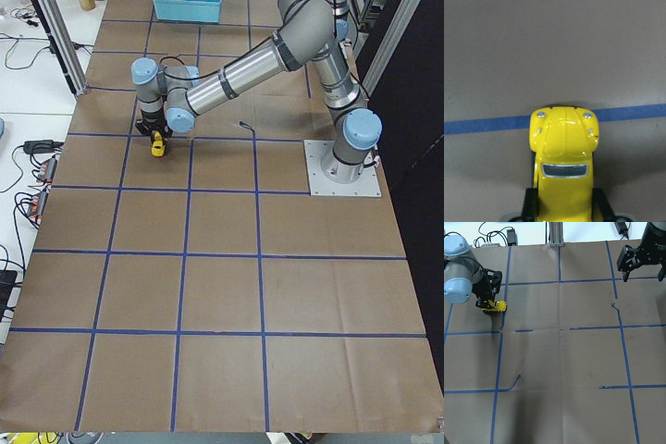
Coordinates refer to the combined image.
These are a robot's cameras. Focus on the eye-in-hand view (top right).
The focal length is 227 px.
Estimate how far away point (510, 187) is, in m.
0.183
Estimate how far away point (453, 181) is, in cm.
18.1
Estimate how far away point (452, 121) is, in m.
0.175
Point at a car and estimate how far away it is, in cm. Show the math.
Position in the image: (563, 161)
Opposite edges: (533, 170), (593, 170)
Size in the image = 593 - 533 = 60 px
True size ≈ 3.9 cm
Depth = focal length · true size / size in the image = 227 · 3.9 / 60 = 14.8 cm
